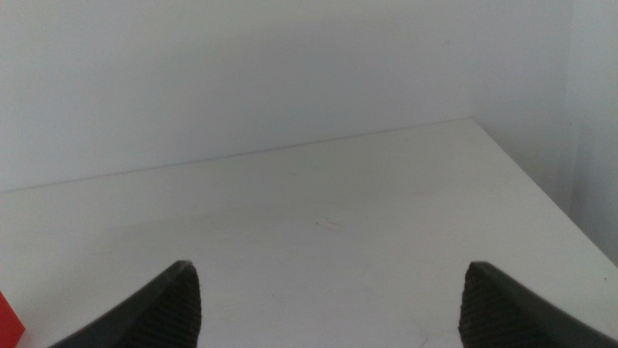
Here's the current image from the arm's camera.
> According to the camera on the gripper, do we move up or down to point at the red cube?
Down
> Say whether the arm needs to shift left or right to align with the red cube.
Left
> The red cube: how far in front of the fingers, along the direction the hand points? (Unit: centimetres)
20.3 cm
